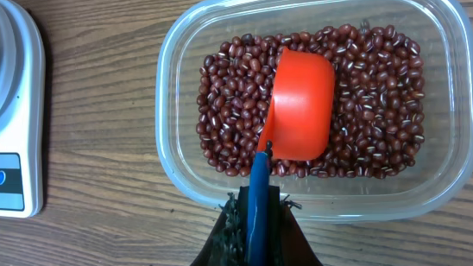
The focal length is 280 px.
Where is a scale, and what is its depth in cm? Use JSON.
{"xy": [18, 53], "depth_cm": 25.9}
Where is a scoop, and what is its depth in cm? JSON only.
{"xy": [296, 130], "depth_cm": 13.8}
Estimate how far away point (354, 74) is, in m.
0.163
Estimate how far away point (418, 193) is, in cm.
12.2
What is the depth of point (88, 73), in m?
0.271
